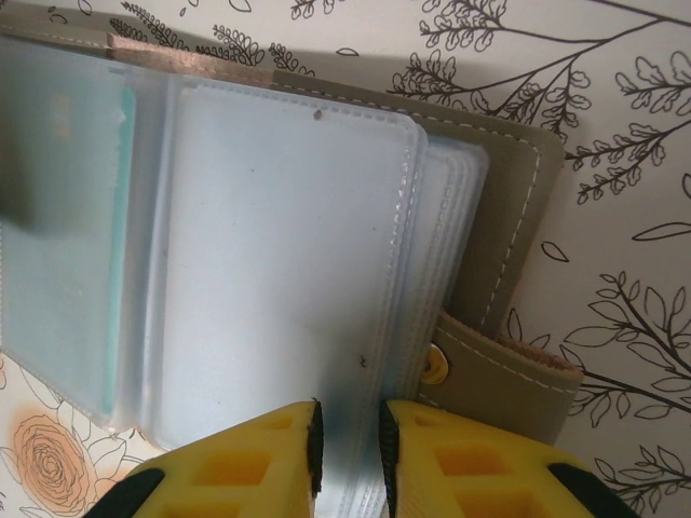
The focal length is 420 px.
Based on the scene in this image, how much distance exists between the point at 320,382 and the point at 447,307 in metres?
0.031

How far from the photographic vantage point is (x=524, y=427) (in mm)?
79

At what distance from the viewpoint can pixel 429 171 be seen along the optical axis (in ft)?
0.236

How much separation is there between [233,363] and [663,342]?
8.8cm

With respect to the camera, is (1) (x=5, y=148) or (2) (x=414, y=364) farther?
(1) (x=5, y=148)

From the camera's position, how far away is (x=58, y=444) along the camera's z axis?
144 millimetres

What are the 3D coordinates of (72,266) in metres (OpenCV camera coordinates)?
(-0.074, 0.002, 0.112)

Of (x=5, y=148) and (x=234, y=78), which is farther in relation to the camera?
(x=5, y=148)

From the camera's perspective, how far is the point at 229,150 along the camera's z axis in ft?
0.287

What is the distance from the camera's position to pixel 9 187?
118 mm

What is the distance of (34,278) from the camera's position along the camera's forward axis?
0.393 ft

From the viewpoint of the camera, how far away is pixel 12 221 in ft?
0.393

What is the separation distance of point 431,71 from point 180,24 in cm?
6.3

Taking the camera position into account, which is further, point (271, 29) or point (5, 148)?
point (5, 148)

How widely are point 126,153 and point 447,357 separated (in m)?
0.084

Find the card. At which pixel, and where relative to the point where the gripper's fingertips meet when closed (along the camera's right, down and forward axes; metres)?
[65, 216], offset (-0.076, -0.047, 0.017)

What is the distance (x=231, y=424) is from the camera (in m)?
0.102

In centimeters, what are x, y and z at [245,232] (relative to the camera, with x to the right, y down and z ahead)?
(-2.2, -0.6, 8.9)
